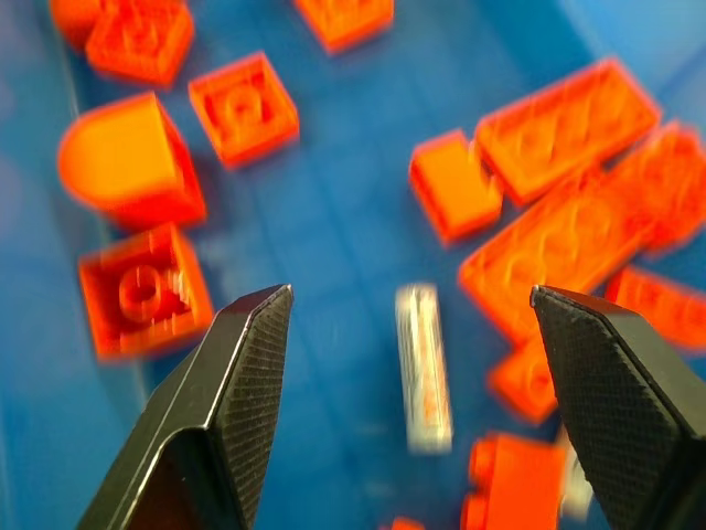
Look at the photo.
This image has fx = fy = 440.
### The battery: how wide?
About 1.5 cm

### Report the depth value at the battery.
About 13.6 cm

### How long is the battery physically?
About 5.5 cm

